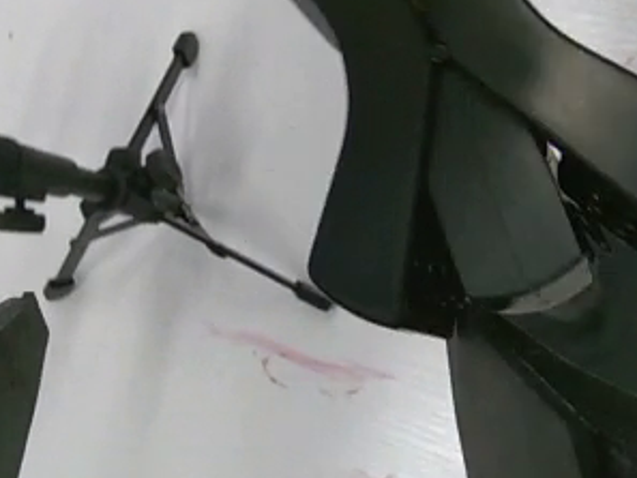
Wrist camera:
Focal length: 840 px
Which is nearest the camera out of the point at [172, 129] and the point at [502, 208]? point at [502, 208]
Where along the depth axis is the point at [455, 18], counting from the camera, in inches? Number only. 5.3
is the point at [183, 262] further away than 50 inches from cam
Yes or no? no
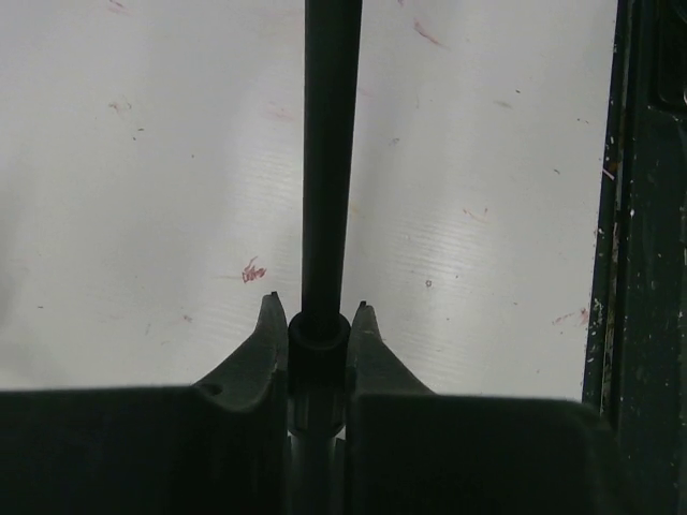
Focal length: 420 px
Which is nearest the camera out of the point at [652, 146] and the point at [15, 133]? point at [15, 133]
Where along the depth axis is the point at [274, 121], counting from the camera, in inches? Number only. 11.8
is the point at [40, 306] further away than 30 inches from cam
Yes or no? no
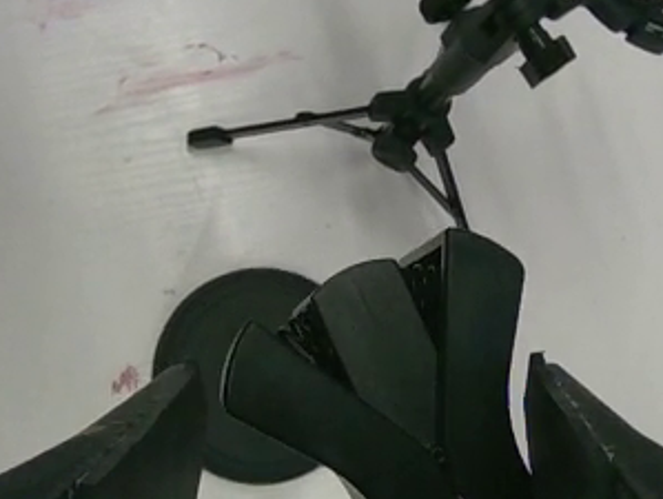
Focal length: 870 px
Which is nearest the camera out of the point at [451, 23] and the point at [562, 466]? point at [562, 466]
Where along the depth axis is the point at [579, 65], counting from the camera, in inches? Number only. 20.1
is the point at [74, 284] further away than 40 inches from cam
Yes or no? no
